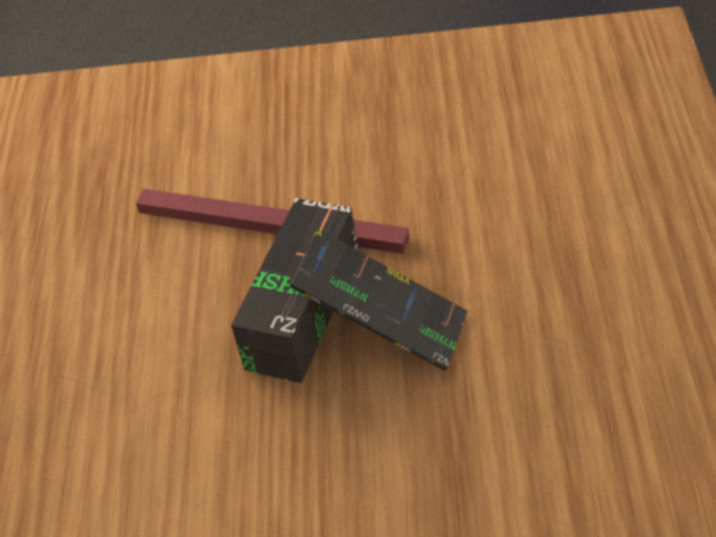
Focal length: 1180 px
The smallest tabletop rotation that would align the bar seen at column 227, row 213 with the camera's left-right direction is 17 degrees.
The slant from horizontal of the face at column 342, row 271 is 29 degrees.
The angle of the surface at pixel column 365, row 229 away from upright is 90 degrees.
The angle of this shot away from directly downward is 42 degrees.
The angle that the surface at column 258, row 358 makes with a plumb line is 0 degrees.
